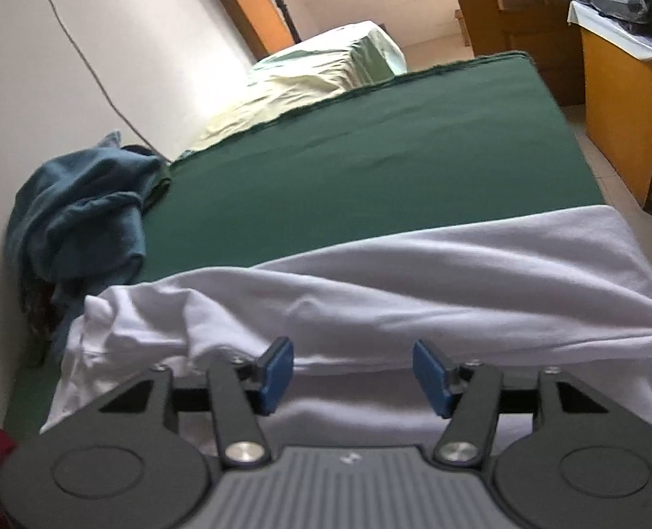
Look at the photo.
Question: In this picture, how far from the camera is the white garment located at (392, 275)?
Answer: I'd estimate 214 mm.

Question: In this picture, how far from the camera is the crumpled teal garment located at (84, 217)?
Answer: I'd estimate 413 mm.

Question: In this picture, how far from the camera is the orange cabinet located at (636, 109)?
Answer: I'd estimate 733 mm.

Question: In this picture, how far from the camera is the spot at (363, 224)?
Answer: I'd estimate 268 mm.

